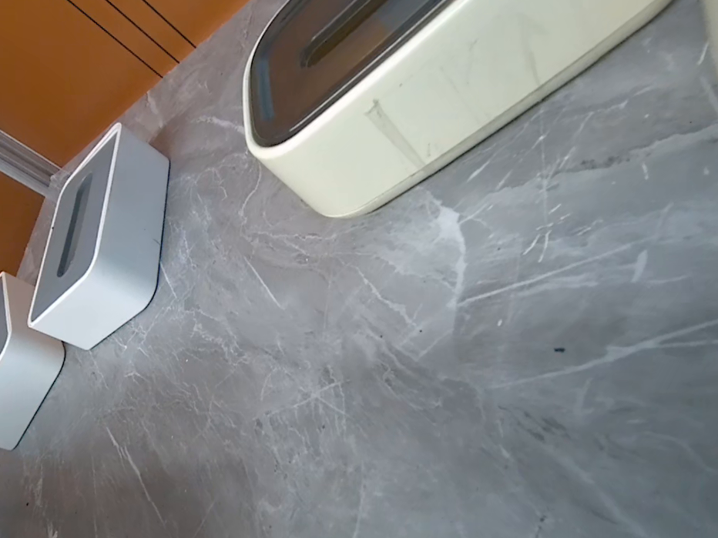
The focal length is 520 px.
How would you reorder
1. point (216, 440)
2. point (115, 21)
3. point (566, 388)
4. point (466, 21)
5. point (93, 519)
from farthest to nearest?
point (115, 21) > point (93, 519) > point (216, 440) > point (466, 21) > point (566, 388)

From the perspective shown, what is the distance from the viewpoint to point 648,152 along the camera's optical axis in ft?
0.757

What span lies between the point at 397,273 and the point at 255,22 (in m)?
0.365

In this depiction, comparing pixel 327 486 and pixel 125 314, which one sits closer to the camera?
pixel 327 486

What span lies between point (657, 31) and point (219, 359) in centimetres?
26.7

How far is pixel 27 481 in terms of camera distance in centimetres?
43.2

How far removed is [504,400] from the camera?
8.44 inches

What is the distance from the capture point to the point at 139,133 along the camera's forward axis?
2.035 ft

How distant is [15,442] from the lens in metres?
0.475

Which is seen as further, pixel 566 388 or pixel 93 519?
pixel 93 519

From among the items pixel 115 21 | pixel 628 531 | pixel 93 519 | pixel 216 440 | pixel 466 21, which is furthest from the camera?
pixel 115 21

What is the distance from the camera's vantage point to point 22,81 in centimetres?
69.3

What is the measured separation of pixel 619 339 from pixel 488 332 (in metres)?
0.046

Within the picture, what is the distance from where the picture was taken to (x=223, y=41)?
22.27 inches

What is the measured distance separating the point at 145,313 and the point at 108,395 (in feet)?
0.241

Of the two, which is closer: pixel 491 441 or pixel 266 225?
pixel 491 441

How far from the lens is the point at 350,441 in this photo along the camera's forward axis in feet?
0.805

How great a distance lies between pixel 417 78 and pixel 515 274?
8.8 centimetres

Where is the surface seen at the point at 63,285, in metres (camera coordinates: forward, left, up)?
(0.406, 0.255, -0.011)

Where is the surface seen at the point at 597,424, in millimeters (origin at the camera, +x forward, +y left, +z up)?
(194, -78, -50)

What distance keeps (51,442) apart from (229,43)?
42.0cm

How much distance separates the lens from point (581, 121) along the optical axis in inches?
10.03

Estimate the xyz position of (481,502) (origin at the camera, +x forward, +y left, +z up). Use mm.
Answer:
(201, -44, -82)
